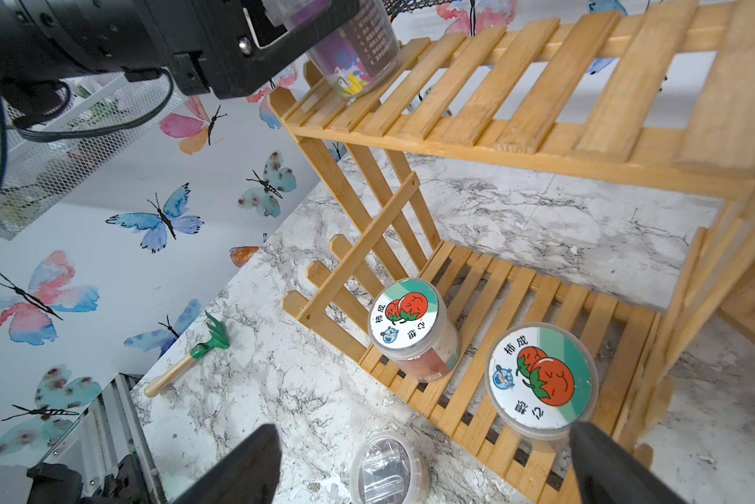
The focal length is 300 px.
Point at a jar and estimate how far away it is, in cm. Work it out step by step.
Position in the image: (413, 333)
Edges: (389, 285), (436, 379)
Size in the image = √((436 - 389)² + (379 - 285)²) = 105 px
Real size ≈ 11.2 cm
Depth = focal length · real size / size in the image = 300 · 11.2 / 105 = 32.0 cm
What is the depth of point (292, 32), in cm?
15.5
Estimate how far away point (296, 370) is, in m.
0.46
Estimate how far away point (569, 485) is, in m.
0.27
